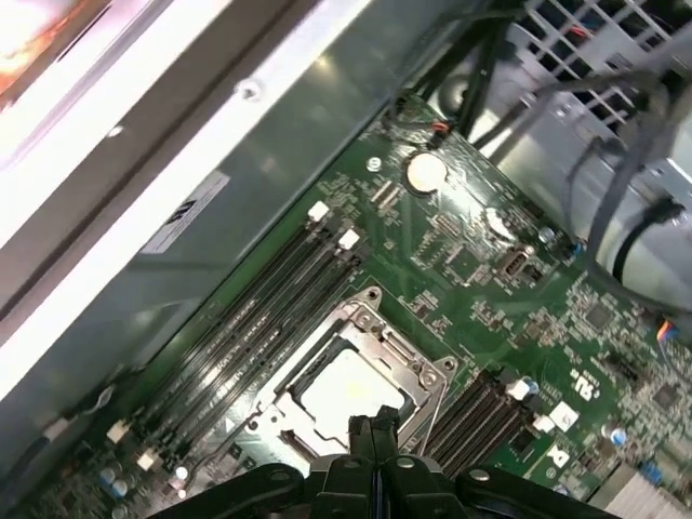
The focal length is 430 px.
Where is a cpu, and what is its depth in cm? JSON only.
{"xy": [344, 387], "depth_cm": 22.3}
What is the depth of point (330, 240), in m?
0.22
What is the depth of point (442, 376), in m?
0.23
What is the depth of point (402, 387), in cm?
22.5
